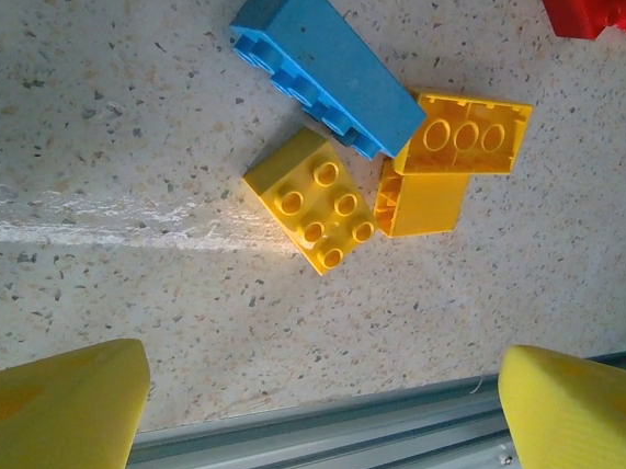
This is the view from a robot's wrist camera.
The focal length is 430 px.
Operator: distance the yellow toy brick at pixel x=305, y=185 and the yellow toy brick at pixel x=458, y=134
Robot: 2.8 inches
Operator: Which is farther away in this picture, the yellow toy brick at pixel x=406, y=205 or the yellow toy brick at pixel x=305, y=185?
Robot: the yellow toy brick at pixel x=406, y=205
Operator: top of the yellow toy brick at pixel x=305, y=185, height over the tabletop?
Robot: 0.9 inches
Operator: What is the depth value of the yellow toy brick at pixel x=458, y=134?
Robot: 6.9 inches
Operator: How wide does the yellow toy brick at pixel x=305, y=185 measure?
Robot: 1.2 inches
